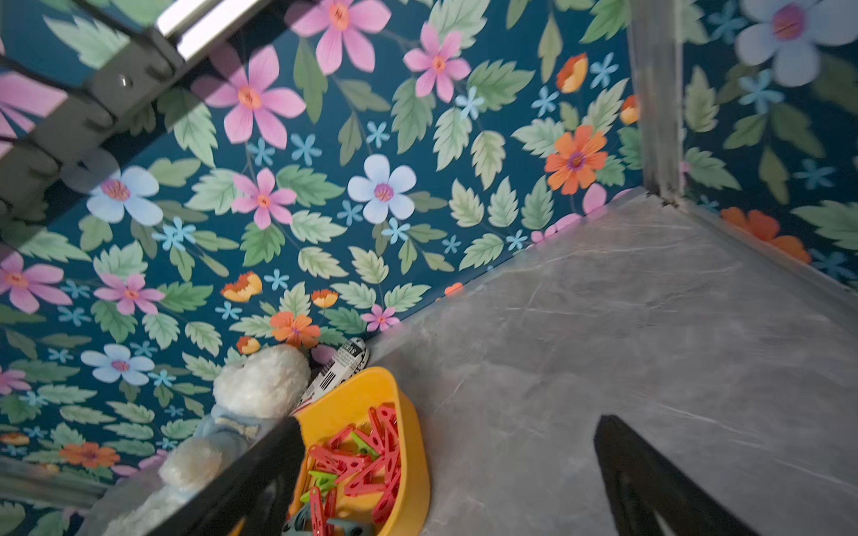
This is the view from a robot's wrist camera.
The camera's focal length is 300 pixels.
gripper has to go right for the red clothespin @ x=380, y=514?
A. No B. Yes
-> A. No
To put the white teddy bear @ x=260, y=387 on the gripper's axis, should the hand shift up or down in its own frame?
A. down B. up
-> A. down
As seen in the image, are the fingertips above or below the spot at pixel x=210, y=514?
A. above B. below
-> A. above
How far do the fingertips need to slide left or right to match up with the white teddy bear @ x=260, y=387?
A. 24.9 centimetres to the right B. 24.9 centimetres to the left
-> B. 24.9 centimetres to the left
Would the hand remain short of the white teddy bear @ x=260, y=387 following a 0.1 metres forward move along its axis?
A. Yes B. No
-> A. Yes
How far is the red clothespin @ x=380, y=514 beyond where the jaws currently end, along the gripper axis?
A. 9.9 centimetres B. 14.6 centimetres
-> A. 9.9 centimetres
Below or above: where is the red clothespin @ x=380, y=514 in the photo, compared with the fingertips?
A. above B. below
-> B. below
